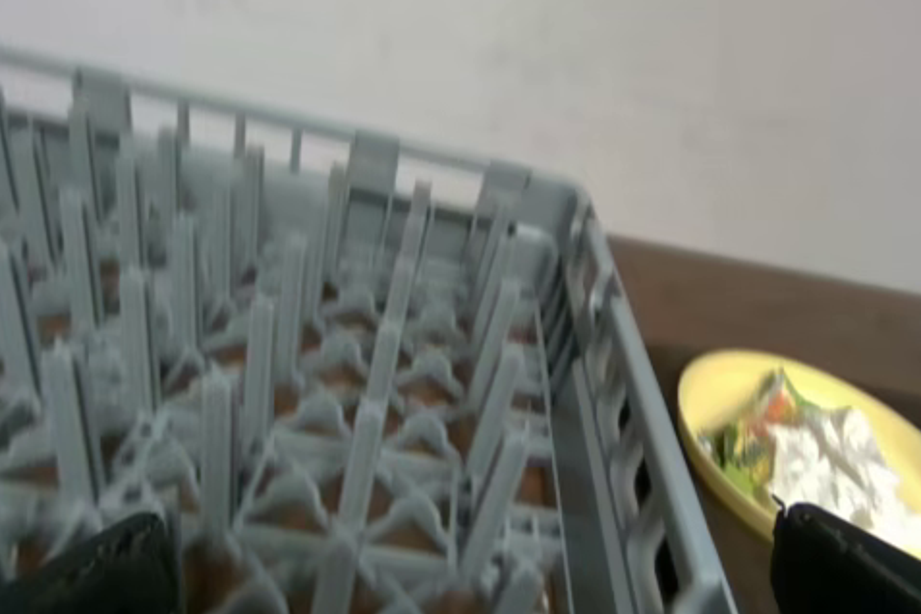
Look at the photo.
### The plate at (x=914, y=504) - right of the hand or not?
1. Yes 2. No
1

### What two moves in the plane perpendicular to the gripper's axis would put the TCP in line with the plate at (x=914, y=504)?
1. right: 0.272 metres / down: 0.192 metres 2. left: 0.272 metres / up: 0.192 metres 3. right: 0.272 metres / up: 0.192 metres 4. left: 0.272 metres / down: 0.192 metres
1

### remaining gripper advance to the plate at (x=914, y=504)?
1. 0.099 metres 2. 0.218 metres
2

